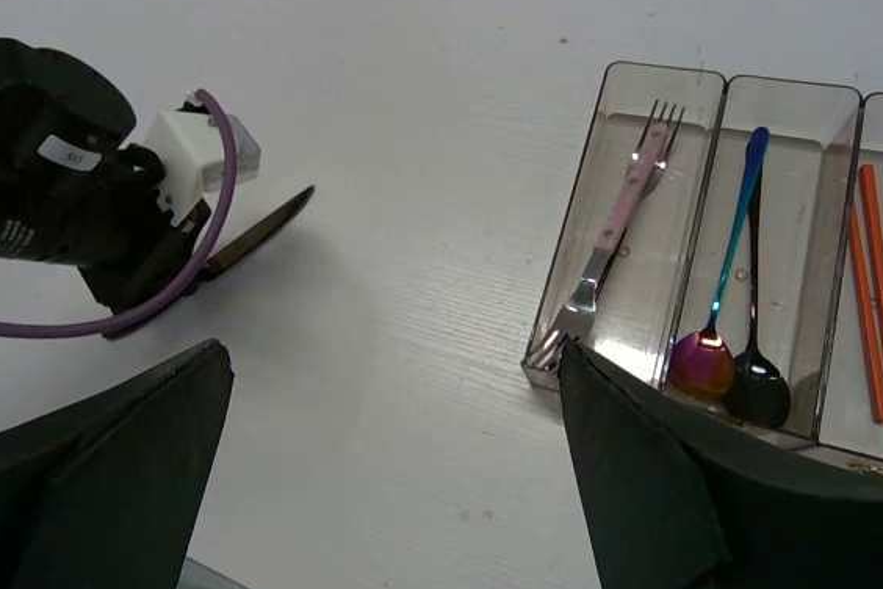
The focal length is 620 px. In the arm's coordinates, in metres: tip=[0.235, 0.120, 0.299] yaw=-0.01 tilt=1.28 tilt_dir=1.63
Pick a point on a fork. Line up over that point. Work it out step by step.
Fork: at (616, 223)
Where the gripper would land: (513, 469)
Gap right in the picture ≈ 0.080 m
Gap up in the picture ≈ 0.152 m
Picture right, in the arm's axes = (cos(yaw), sin(yaw)) = (cos(-0.01), sin(-0.01)) = (1.000, -0.010)
Picture up, in the arm's axes = (-sin(yaw), cos(yaw)) = (0.010, 1.000)
Move = gap right × picture right + gap up × picture up = 0.080 × (1.000, -0.010) + 0.152 × (0.010, 1.000) = (0.082, 0.151) m
New position = tip + move = (0.235, 0.120) + (0.082, 0.151) = (0.317, 0.271) m
Length of the move = √(0.082² + 0.151²) = 0.172 m
Lined up before moving (within 0.02 m)? 0.172 ≥ 0.02, so no
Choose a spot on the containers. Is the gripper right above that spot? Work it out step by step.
Containers: at (664, 75)
Where the gripper would land: (513, 469)
Gap right in the picture ≈ 0.124 m
Gap up in the picture ≈ 0.250 m
Picture right, in the arm's axes = (cos(yaw), sin(yaw)) = (cos(-0.01), sin(-0.01)) = (1.000, -0.010)
Picture up, in the arm's axes = (-sin(yaw), cos(yaw)) = (0.010, 1.000)
Move = gap right × picture right + gap up × picture up = 0.124 × (1.000, -0.010) + 0.250 × (0.010, 1.000) = (0.127, 0.249) m
New position = tip + move = (0.235, 0.120) + (0.127, 0.249) = (0.362, 0.369) m
Length of the move = √(0.127² + 0.249²) = 0.280 m
Lined up (within 0.02 m)? 0.280 ≥ 0.02, so no
